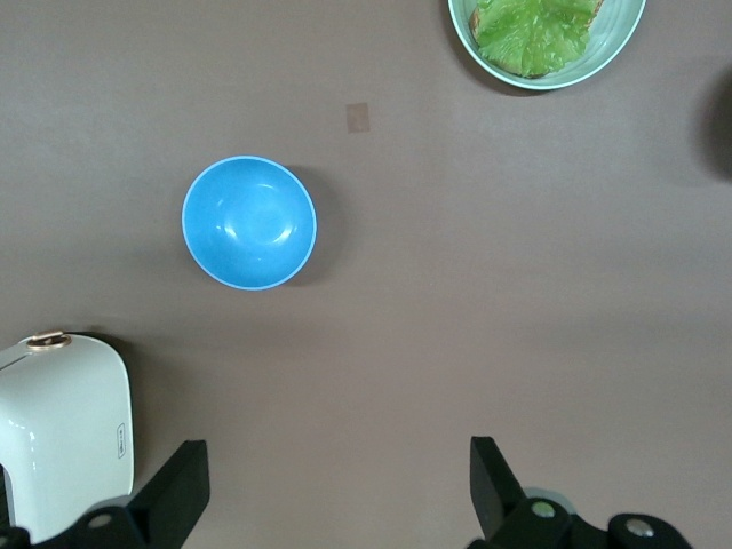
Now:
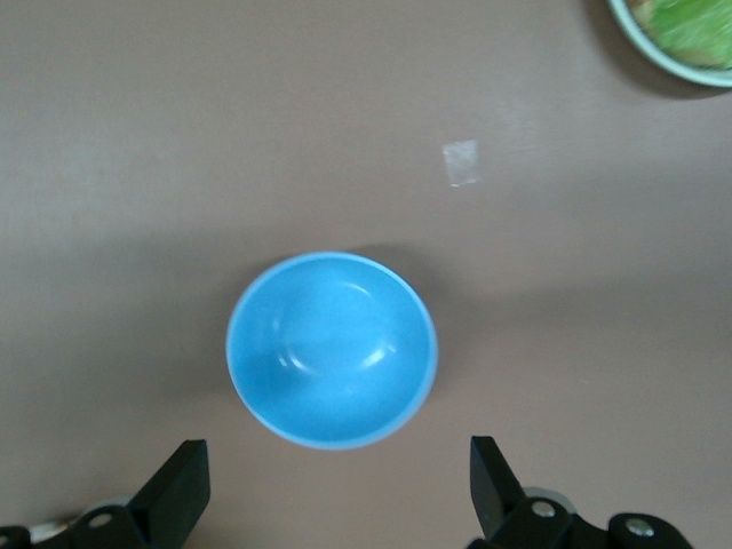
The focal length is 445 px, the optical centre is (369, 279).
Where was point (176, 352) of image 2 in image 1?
[151, 222]
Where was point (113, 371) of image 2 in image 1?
[106, 230]
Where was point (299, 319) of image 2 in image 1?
[236, 208]
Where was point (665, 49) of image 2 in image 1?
[486, 59]
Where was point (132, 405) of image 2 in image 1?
[115, 256]
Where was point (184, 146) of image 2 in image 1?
[175, 81]
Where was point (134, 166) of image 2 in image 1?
[140, 89]
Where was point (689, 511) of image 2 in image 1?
[499, 392]
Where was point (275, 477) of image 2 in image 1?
[208, 324]
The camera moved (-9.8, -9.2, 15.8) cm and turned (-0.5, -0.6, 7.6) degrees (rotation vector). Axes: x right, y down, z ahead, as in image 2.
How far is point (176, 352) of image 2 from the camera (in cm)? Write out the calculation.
In image 1: (151, 222)
Lens distortion: small
Corrected for the turn = (151, 222) rotated by (0.5, 0.6, -7.6) degrees = (151, 247)
Disparity in y = 247 - 352 = -105 px
Pixels from centre = 247 - 279 = -32 px
Depth = (focal length * move down - pixels from centre * move ahead) / disparity = (445 * (-9.2) - (-32) * 15.8) / (-105) = (-4094 - (-505.6)) / (-105) = -3588.4 / (-105) = 34.2 cm
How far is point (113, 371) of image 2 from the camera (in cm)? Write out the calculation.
In image 1: (106, 230)
Lens distortion: small
Corrected for the turn = (106, 230) rotated by (0.5, 0.6, -7.6) degrees = (108, 261)
Disparity in y = 261 - 371 = -110 px
Pixels from centre = 261 - 279 = -18 px
Depth = (focal length * move down - pixels from centre * move ahead) / disparity = (445 * (-9.2) - (-18) * 15.8) / (-110) = (-4094 - (-284.4)) / (-110) = -3809.6 / (-110) = 34.6 cm
